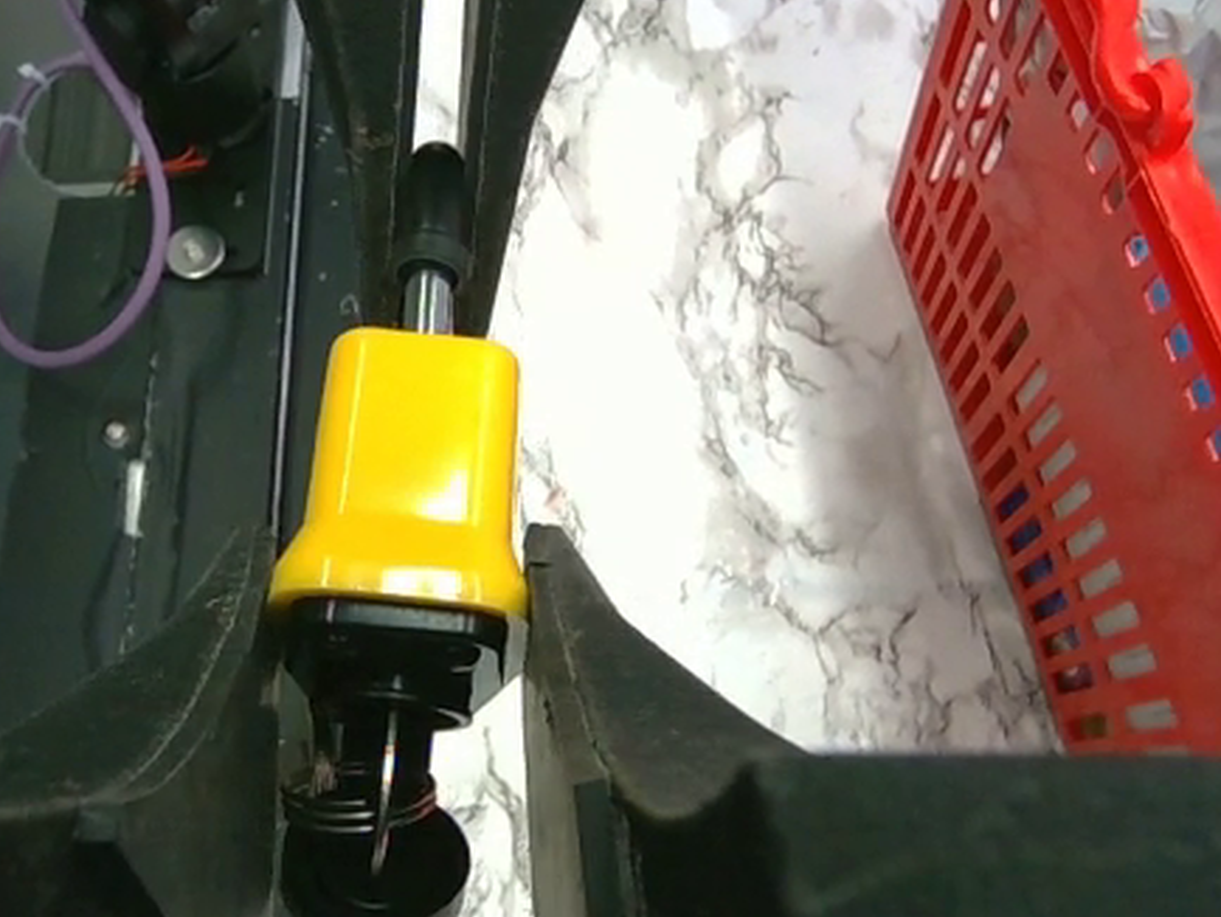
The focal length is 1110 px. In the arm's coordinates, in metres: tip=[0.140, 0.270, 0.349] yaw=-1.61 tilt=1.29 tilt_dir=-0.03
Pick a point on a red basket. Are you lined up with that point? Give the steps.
Red basket: at (1160, 473)
Going straight down, the gripper lands at: (412, 554)
Error right in the picture ≈ 0.213 m
Error up in the picture ≈ 0.070 m
Picture right, in the arm's axes = (cos(yaw), sin(yaw)) = (cos(-1.61), sin(-1.61)) = (-0.039, -0.999)
Picture up, in the arm's axes = (-sin(yaw), cos(yaw)) = (0.999, -0.039)
Move = error right × picture right + error up × picture up = 0.213 × (-0.039, -0.999) + 0.070 × (0.999, -0.039) = (0.062, -0.216) m
New position = tip + move = (0.140, 0.270) + (0.062, -0.216) = (0.202, 0.054) m
Length of the move = √(0.062² + (-0.216)²) = 0.225 m
Lined up (within 0.02 m)? 0.225 ≥ 0.02, so no
